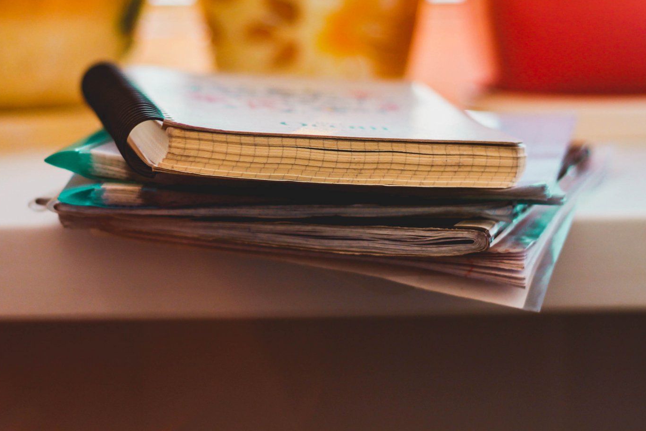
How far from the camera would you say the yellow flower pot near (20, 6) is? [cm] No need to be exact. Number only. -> 49
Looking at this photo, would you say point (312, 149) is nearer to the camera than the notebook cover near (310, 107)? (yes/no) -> Yes
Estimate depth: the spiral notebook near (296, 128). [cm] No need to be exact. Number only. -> 32
